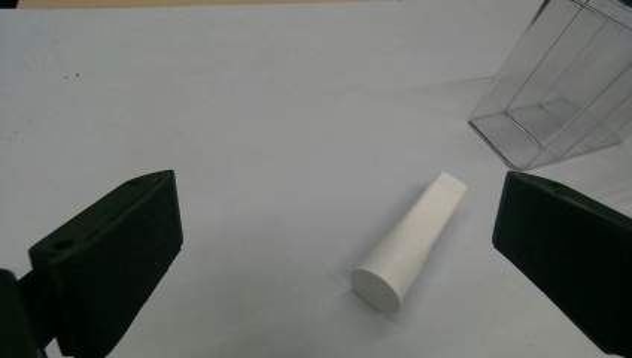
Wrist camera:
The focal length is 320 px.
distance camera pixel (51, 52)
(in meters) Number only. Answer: 0.242
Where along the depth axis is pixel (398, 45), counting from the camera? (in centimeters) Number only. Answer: 32.5
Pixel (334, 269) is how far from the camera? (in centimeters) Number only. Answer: 16.9
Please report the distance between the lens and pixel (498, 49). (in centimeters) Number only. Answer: 34.9
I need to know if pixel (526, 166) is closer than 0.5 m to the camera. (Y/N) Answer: Y.
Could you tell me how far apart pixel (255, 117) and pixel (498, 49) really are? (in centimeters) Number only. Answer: 28.6
